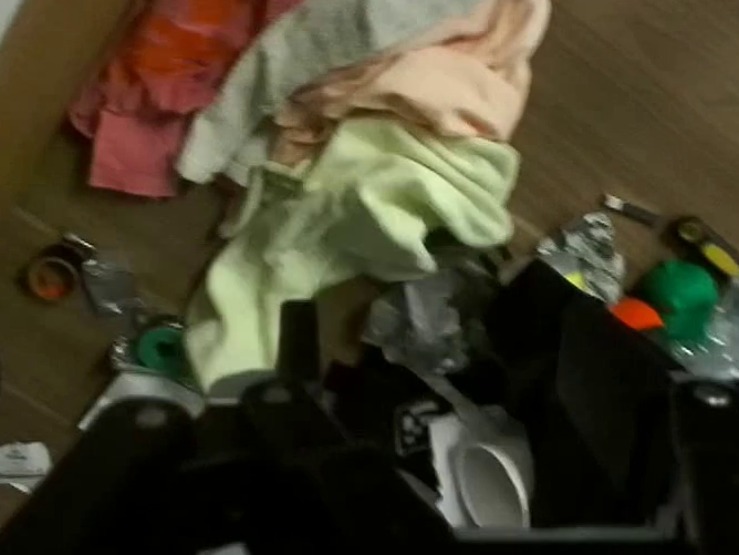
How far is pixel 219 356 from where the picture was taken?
68.5cm

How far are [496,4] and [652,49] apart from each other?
0.160 m

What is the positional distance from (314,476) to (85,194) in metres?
0.649

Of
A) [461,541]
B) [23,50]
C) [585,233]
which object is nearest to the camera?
[461,541]

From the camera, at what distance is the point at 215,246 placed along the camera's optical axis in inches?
28.43

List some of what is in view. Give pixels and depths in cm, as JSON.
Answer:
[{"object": "white cup", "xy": [493, 484], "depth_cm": 72.9}, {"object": "pink shirt", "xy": [206, 14], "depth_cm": 60.3}]

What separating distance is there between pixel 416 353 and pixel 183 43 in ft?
1.094

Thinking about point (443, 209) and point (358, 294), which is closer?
point (443, 209)

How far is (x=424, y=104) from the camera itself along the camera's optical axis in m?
0.588

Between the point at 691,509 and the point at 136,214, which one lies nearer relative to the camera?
the point at 691,509

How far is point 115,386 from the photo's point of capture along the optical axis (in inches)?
30.25

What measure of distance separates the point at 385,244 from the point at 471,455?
227 mm

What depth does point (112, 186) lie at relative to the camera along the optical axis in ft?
2.204

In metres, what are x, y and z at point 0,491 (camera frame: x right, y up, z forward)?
(-0.377, -0.219, 0.811)

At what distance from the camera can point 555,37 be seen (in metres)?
0.683

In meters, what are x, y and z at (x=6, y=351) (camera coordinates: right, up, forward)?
(-0.348, -0.071, 0.753)

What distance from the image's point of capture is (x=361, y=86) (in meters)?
0.612

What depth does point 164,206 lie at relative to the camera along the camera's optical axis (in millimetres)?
702
